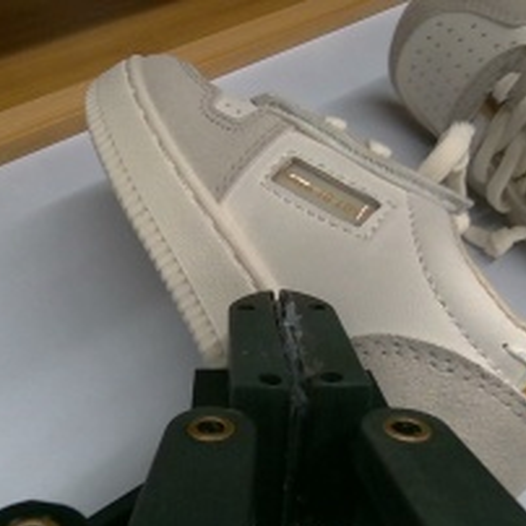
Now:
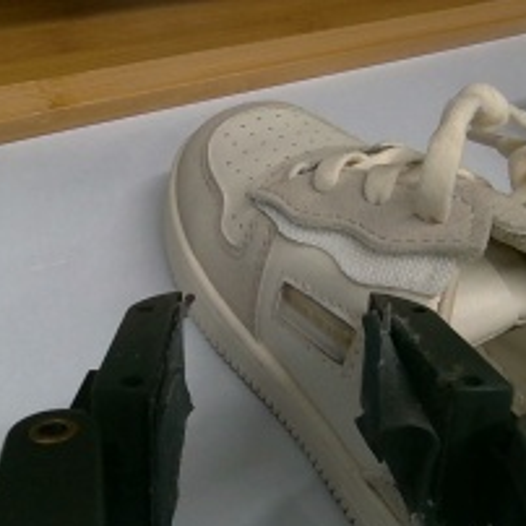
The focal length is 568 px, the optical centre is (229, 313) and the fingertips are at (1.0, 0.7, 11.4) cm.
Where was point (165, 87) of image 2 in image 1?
out of view
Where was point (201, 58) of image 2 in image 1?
[25, 110]
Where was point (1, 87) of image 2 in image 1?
out of view
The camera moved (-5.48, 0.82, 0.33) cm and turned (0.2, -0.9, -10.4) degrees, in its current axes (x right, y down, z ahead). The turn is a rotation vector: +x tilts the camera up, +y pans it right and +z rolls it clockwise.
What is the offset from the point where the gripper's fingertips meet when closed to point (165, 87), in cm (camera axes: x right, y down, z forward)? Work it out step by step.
Match in image 1: out of view, so can't triangulate
Depth by eye ≈ 22.5 cm
Right of the camera = (x − centre x) × depth ÷ focal length = (165 − 229) × 22.5 ÷ 568 = -2.5 cm
Down from the camera = (y − centre y) × depth ÷ focal length = (87 − 313) × 22.5 ÷ 568 = -9.0 cm
From the fingertips = (right, down, depth) − fingertips = (-2.5, -9.0, 22.5) − (1.0, 0.7, 11.4) = (-3.5, -9.7, 11.1) cm
Is that point where the fingertips would close? no
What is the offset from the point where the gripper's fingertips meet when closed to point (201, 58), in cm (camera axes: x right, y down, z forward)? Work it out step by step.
Match in image 1: (25, 110)
Lens distortion: small
Without the rotation = (25, 110) rotated by (-0.2, 0.9, 10.4) degrees = (75, 81)
Disparity in x = 75 − 201 = -126 px
Pixels from centre = 75 − 229 = -154 px
Depth = (focal length × move right − pixels from centre × move ahead) ÷ disparity = (568 × (-5.48) − (-154) × 0.33) ÷ (-126) = (-3112.64 − (-50.82)) ÷ (-126) = -3061.82 ÷ (-126) = 24.3 cm
Right of the camera = (x − centre x) × depth ÷ focal length = (201 − 229) × 24.3 ÷ 568 = -1.2 cm
Down from the camera = (y − centre y) × depth ÷ focal length = (58 − 313) × 24.3 ÷ 568 = -10.9 cm
From the fingertips = (right, down, depth) − fingertips = (-1.2, -10.9, 24.3) − (1.0, 0.7, 11.4) = (-2.2, -11.6, 12.9) cm
Is that point where the fingertips would close? no
